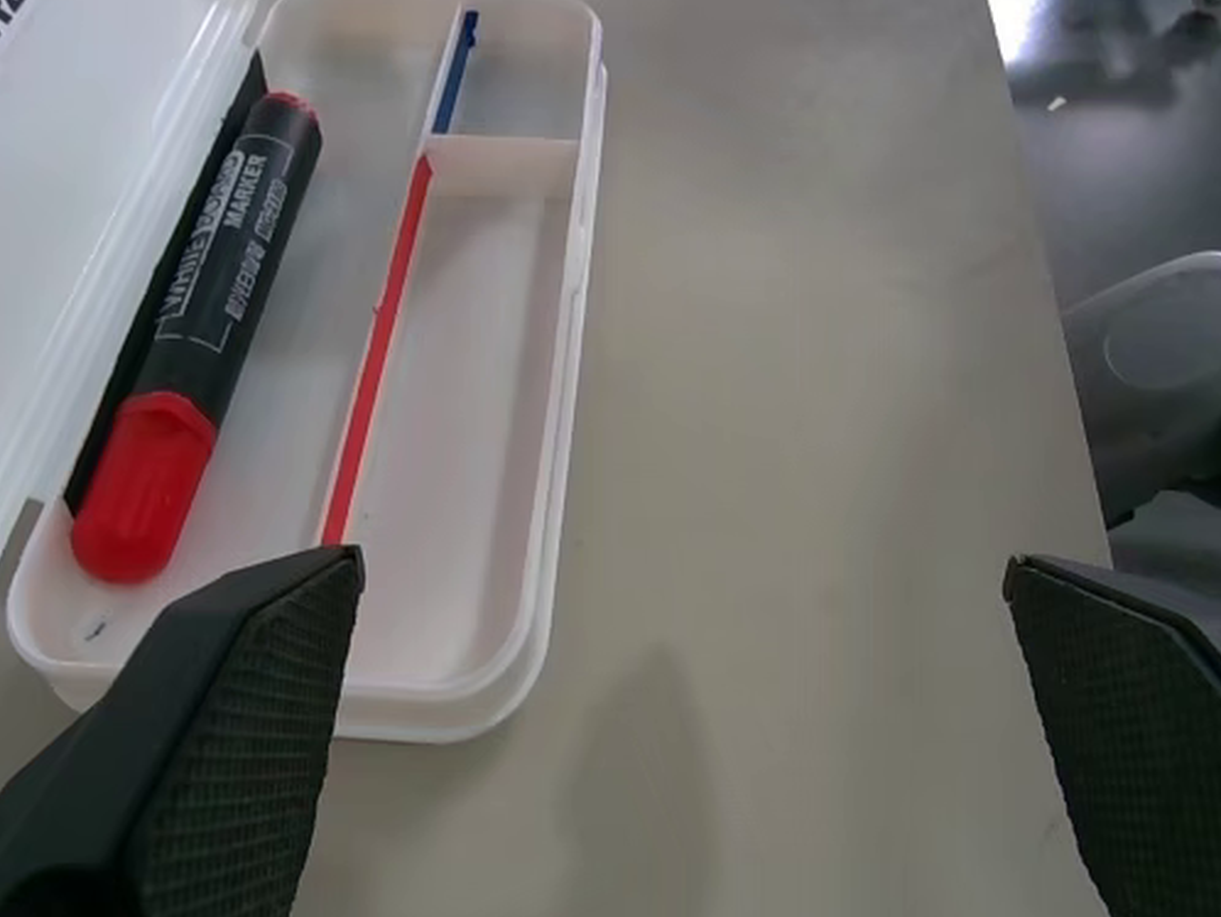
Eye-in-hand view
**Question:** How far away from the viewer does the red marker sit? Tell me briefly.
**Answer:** Somewhere near 17.9 cm.

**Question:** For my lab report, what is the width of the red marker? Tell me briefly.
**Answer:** 1.7 cm wide.

